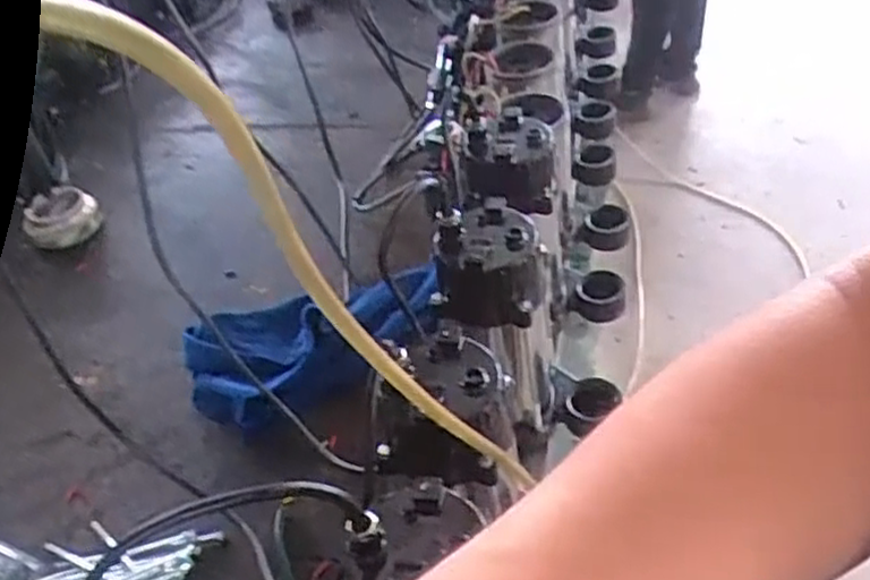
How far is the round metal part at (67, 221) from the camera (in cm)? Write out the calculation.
Endpoints: (22, 217), (103, 217)
Real size ≈ 11.5 cm
Apparent size = 103 - 22 = 81 px
Focal length ≈ 830 px
Distance from the camera = focal length * real size / apparent size = 830 * 11.5 / 81 = 117.8 cm
